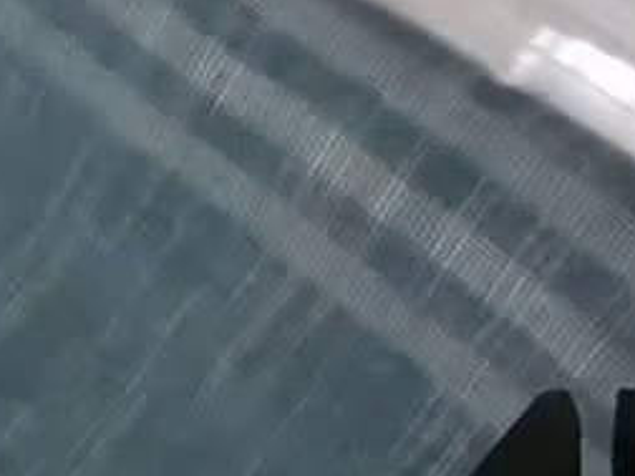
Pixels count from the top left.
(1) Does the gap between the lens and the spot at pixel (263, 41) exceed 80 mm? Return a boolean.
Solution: true
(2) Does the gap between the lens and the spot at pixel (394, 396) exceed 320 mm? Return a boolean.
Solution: false
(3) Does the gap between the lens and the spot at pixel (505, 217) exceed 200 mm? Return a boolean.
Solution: false
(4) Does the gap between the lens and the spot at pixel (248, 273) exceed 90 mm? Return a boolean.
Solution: true
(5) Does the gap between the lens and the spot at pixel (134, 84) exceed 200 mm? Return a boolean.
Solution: false
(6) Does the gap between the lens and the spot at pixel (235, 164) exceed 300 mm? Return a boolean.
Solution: false
